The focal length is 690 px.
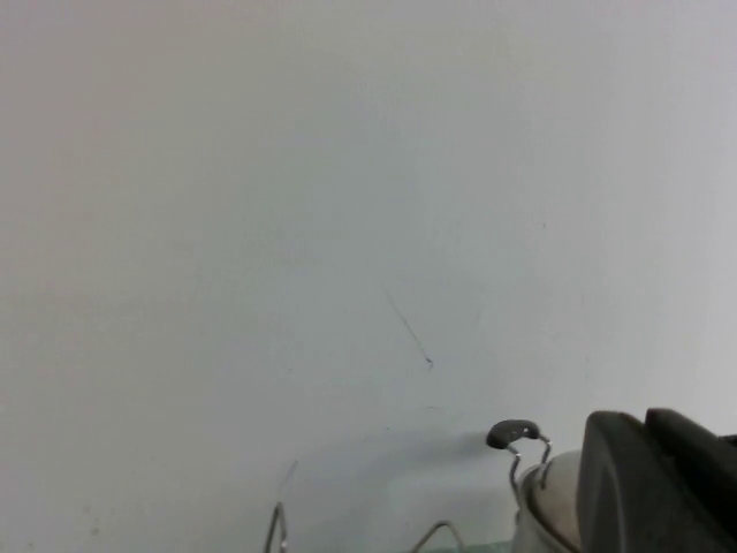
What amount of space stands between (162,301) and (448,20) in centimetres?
28.2

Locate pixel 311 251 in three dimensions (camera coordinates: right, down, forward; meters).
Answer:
(-0.043, -0.020, 0.508)

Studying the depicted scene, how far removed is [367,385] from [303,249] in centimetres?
14.3

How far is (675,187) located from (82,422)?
549 mm

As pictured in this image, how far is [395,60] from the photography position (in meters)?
0.487

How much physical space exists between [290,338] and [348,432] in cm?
11.4

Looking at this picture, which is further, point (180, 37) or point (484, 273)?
point (484, 273)

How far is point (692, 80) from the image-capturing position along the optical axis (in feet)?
2.024

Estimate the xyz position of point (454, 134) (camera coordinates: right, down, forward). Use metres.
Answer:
(0.065, -0.112, 0.530)

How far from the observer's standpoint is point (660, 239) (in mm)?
667

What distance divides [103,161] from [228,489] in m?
0.285

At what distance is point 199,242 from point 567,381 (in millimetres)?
405

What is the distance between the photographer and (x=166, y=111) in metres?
0.426

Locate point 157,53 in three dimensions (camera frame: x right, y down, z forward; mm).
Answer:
(-126, -134, 412)

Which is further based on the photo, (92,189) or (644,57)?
(644,57)

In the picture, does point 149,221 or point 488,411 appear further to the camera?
point 488,411

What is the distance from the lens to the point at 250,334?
0.511m

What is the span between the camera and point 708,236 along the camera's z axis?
2.282 ft

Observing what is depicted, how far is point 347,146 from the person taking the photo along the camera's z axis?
1.611 feet

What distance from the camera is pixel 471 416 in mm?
650

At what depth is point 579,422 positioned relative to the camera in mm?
713
